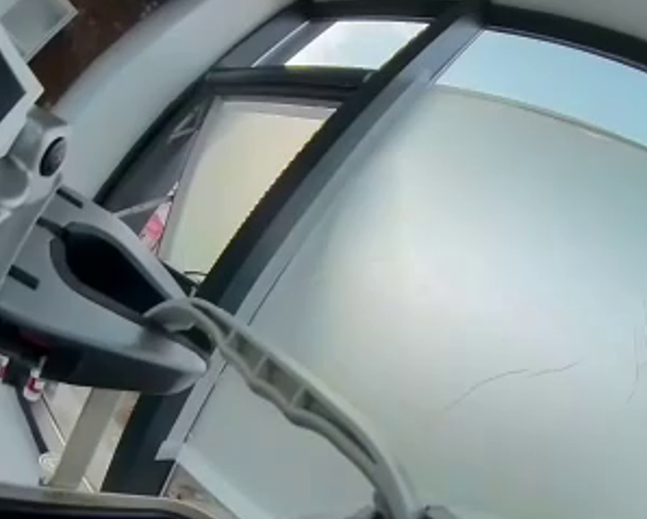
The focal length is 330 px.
> Range to point (365, 127)?
Options: 63.4 inches | 34.5 inches | 18.8 inches
34.5 inches
> Depth check: which is nearer the camera, point (272, 61) or point (565, 311)?
Options: point (272, 61) | point (565, 311)
point (565, 311)
> Looking at this photo, what's the depth of point (276, 263)?
Options: 16.2 inches | 31.5 inches | 119.7 inches | 61.4 inches
31.5 inches
> Who is nearer to the camera, point (552, 233) or point (641, 85)?
Options: point (552, 233) | point (641, 85)
point (552, 233)
> Find the distance between point (116, 342) and the camera.
Options: 14.5 inches | 8.5 inches | 5.0 inches | 24.6 inches
5.0 inches
